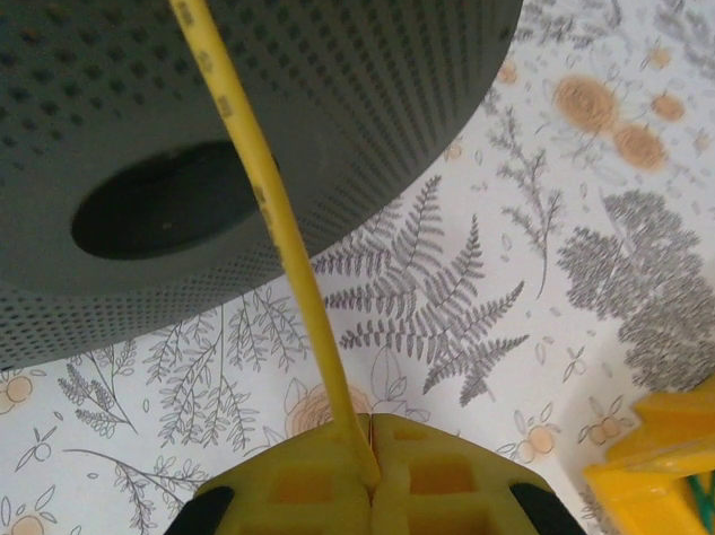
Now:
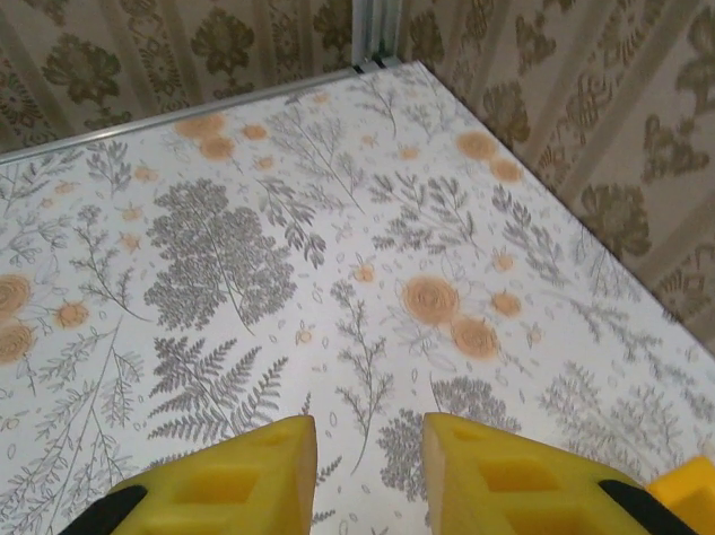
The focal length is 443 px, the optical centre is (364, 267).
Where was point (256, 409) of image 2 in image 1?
[420, 236]
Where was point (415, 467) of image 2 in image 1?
[600, 287]
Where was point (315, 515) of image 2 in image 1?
[509, 343]
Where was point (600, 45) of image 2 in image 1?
out of view
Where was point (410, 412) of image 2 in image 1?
[586, 230]
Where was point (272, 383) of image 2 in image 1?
[430, 206]
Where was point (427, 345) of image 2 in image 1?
[591, 157]
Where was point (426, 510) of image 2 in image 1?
[618, 327]
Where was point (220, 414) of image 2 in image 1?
[379, 244]
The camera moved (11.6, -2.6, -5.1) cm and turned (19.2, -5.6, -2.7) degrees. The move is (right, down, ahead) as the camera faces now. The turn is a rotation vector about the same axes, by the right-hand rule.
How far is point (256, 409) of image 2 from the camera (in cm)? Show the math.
Same point in image 1: (420, 236)
Lens distortion: small
Corrected for the turn = (420, 236) rotated by (-19.2, 5.6, 2.7) degrees = (466, 392)
Disparity in x = 466 - 256 = 210 px
Pixels from centre = 466 - 364 = 102 px
Depth = (focal length × move right - pixels from centre × move ahead) / disparity = (443 × 11.6 - 102 × (-5.1)) / 210 = (5138.8 - (-520.2)) / 210 = 5659 / 210 = 26.9 cm
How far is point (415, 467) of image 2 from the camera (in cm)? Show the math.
Same point in image 1: (600, 287)
Lens distortion: small
Corrected for the turn = (600, 287) rotated by (-19.2, 5.6, 2.7) degrees = (677, 465)
Disparity in x = 677 - 415 = 262 px
Pixels from centre = 677 - 364 = 313 px
Depth = (focal length × move right - pixels from centre × move ahead) / disparity = (443 × 11.6 - 313 × (-5.1)) / 262 = (5138.8 - (-1596.3)) / 262 = 6735.1 / 262 = 25.7 cm
